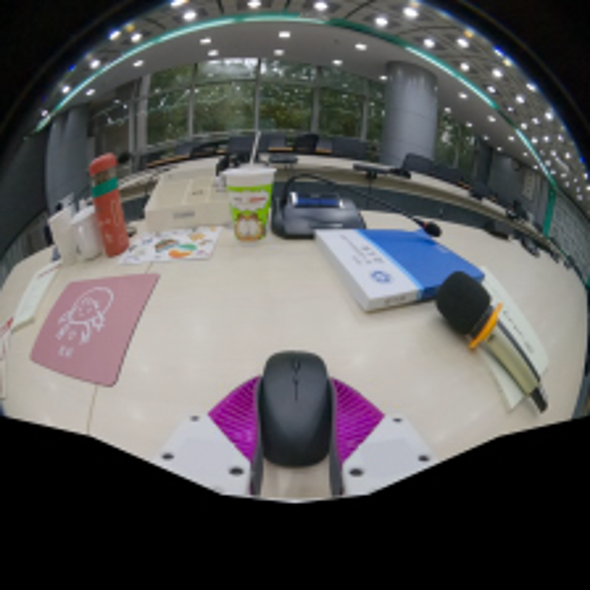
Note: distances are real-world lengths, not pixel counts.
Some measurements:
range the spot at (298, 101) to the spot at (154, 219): 517.7 cm
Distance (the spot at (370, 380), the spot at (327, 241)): 25.6 cm
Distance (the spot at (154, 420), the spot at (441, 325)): 35.9 cm
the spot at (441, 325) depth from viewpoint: 27.3 cm
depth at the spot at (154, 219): 44.3 cm
